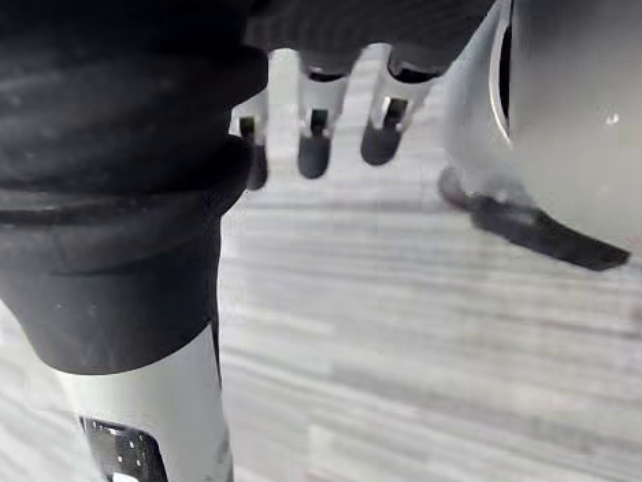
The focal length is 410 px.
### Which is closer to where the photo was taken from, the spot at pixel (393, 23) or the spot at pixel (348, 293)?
The spot at pixel (393, 23).

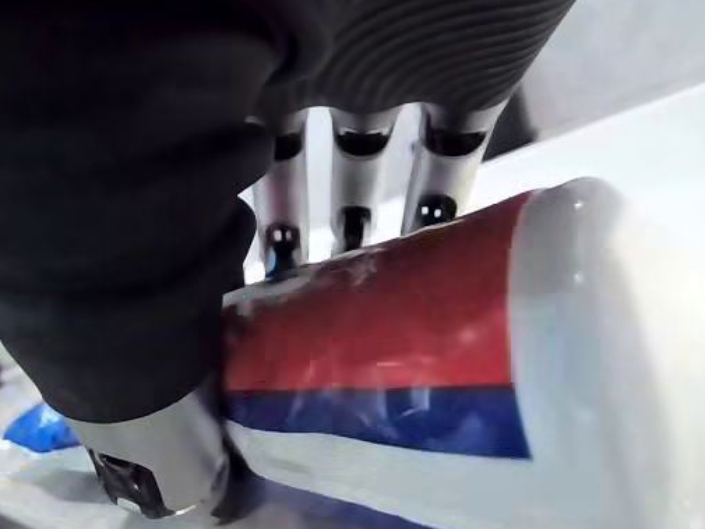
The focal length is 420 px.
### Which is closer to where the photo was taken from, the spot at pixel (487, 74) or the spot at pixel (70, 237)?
The spot at pixel (70, 237).

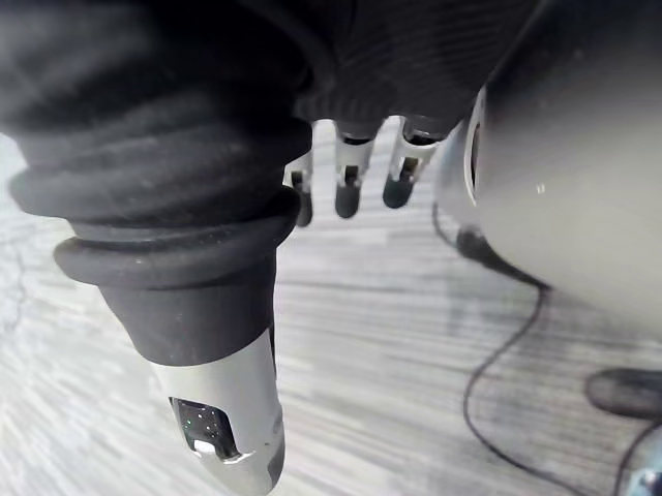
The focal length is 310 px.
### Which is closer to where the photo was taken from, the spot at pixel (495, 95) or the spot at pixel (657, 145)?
The spot at pixel (657, 145).

